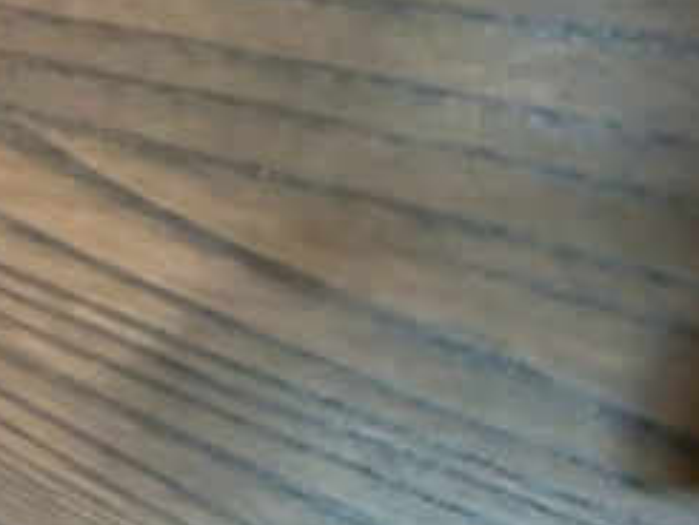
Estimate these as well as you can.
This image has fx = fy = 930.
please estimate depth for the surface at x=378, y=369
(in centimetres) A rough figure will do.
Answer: roughly 12 centimetres
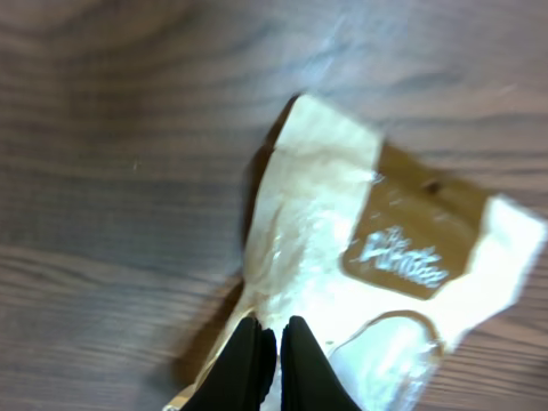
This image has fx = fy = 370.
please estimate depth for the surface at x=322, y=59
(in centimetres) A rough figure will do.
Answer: roughly 16 centimetres
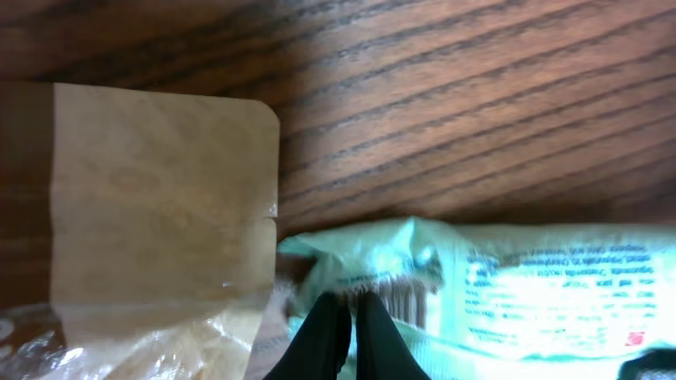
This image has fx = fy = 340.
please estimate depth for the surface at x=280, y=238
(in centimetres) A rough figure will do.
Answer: roughly 9 centimetres
